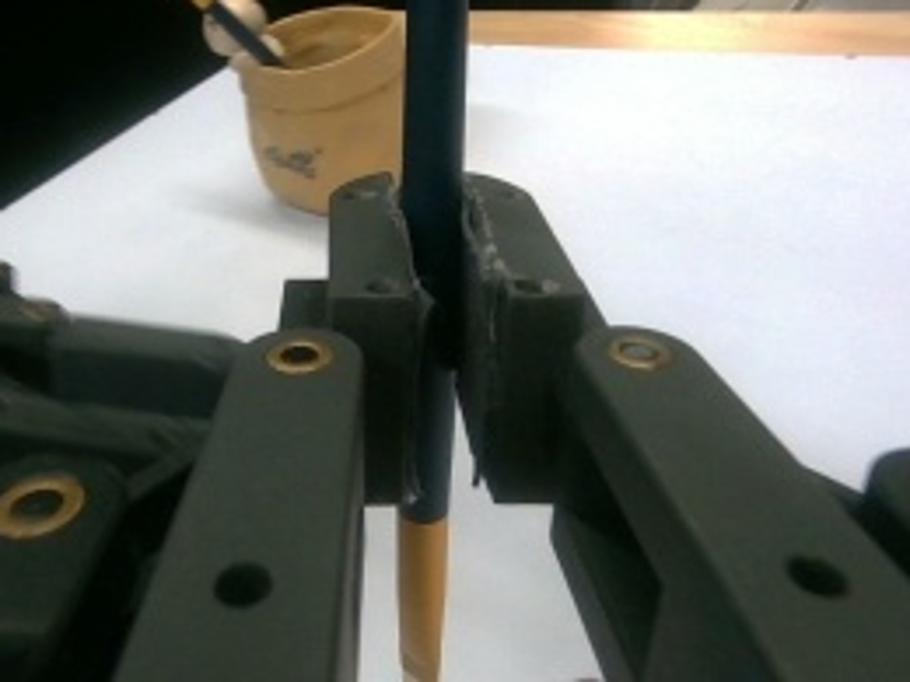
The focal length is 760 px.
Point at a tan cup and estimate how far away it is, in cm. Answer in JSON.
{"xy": [323, 99], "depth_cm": 31.5}
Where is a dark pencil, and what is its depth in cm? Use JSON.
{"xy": [428, 236], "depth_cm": 9.9}
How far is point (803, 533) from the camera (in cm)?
5.3
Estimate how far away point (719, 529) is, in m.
0.05
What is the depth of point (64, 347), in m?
0.14
